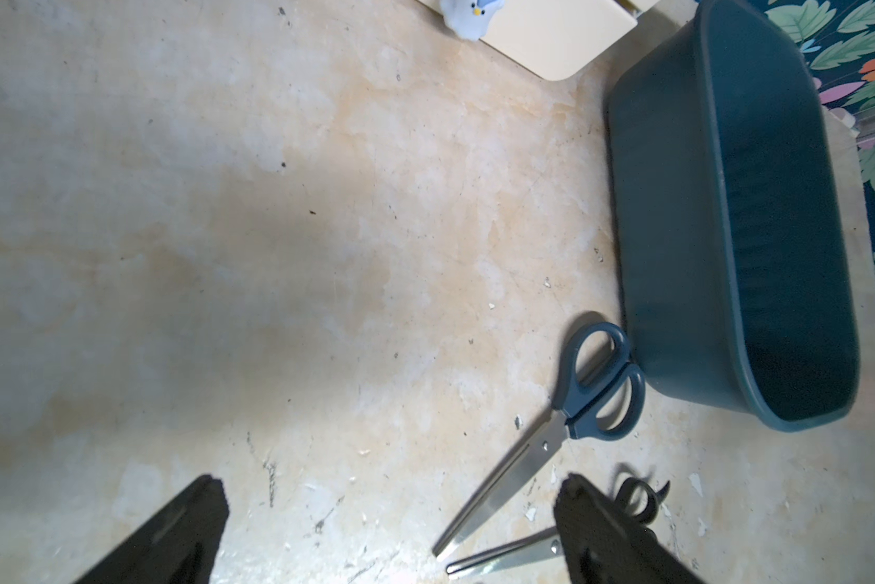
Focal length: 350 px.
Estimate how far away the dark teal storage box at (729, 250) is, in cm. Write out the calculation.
Real size ~ 20.5 cm
Opposite edges: (696, 14), (753, 413)
Apparent size = sqrt((753 - 696)**2 + (413 - 14)**2) = 403 px
Distance from the camera = focal length * real size / apparent size = 350 * 20.5 / 403 = 17.8 cm
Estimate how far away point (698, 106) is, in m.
0.193
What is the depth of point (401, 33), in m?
0.189
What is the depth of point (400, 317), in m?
0.171
